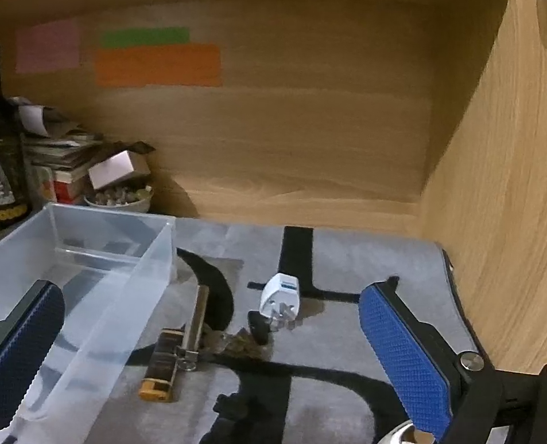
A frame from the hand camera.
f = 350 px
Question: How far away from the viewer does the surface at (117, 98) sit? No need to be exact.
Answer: Approximately 50 cm

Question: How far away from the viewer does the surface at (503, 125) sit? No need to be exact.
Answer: Approximately 29 cm

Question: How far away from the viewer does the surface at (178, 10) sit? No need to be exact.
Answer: Approximately 44 cm

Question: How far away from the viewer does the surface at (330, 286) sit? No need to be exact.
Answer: Approximately 40 cm

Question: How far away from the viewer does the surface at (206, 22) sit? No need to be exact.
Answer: Approximately 44 cm

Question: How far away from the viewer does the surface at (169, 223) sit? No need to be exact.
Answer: Approximately 36 cm

